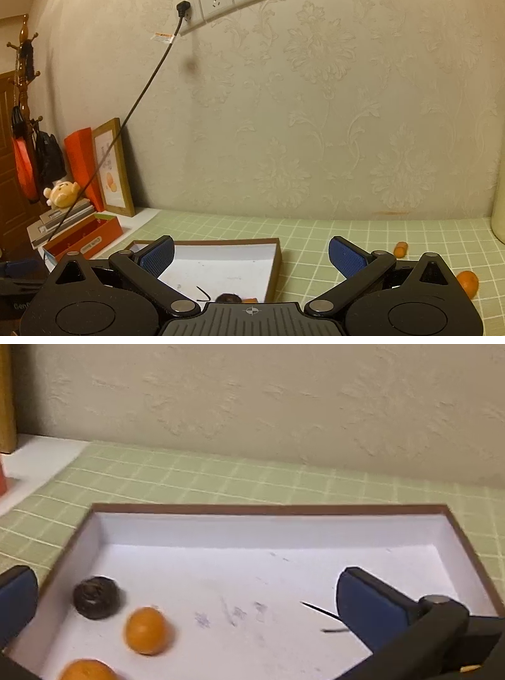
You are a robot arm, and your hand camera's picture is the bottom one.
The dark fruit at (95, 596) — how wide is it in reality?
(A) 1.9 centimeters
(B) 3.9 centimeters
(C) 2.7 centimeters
(B) 3.9 centimeters
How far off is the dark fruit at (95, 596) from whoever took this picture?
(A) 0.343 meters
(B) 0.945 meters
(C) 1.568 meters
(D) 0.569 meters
(A) 0.343 meters
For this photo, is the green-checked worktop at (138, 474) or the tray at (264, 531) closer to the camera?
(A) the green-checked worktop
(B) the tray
(B) the tray
